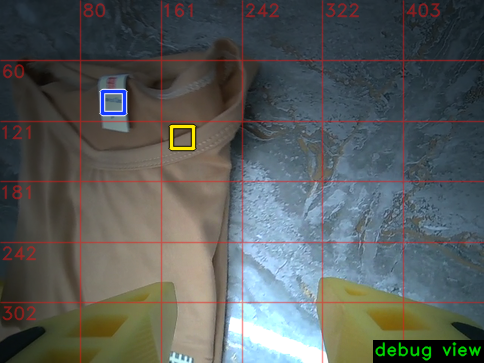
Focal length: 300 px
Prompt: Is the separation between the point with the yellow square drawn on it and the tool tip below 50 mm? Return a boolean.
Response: False

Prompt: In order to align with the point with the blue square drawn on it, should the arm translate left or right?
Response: left

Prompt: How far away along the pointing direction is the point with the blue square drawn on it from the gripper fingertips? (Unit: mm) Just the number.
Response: 118

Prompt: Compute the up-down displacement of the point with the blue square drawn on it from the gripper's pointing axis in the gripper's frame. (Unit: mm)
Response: 39 up

